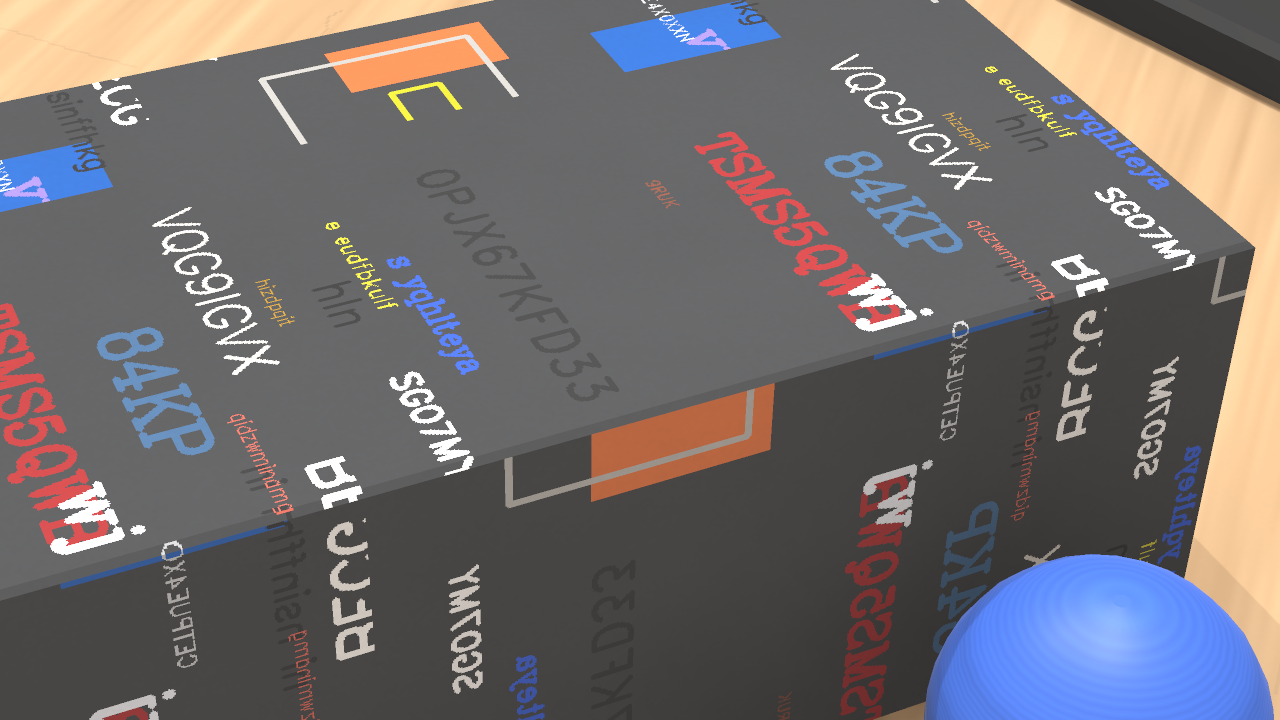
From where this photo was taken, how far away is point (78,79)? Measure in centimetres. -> 45.4
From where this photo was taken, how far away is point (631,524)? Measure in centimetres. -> 28.0
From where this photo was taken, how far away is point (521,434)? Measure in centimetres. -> 26.7
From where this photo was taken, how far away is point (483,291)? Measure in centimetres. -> 28.9
